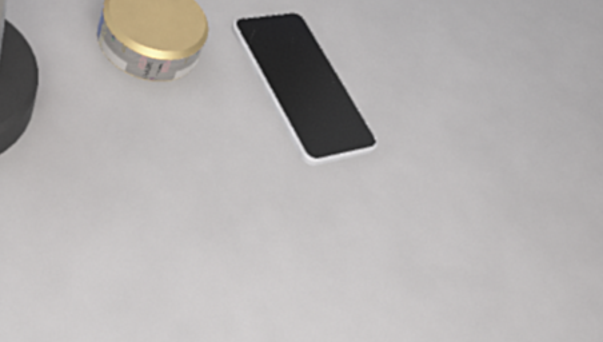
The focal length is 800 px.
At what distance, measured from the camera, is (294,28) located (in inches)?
27.86

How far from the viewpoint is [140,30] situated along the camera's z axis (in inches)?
23.62

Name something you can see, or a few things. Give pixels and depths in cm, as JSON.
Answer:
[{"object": "phone", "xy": [303, 88], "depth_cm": 67.0}, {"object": "can", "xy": [152, 30], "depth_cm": 60.5}]

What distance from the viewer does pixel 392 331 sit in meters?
0.578

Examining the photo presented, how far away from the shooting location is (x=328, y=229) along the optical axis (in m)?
0.608

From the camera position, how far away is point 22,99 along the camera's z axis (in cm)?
52.4

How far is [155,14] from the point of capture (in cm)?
61.5
